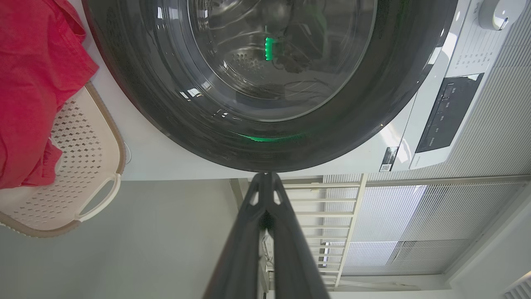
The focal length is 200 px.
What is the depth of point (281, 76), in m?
0.355
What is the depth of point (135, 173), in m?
0.470
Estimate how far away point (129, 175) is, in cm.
47.7
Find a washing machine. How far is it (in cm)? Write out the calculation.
Pixel: (293, 87)
Edges: (96, 90), (481, 90)
Size in the image = 481 − 96 = 385 px
Real size ≈ 67.0 cm
Distance from the camera = focal length × real size / size in the image = 200 × 67.0 / 385 = 34.8 cm
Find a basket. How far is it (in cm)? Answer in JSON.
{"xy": [41, 209], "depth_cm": 30.9}
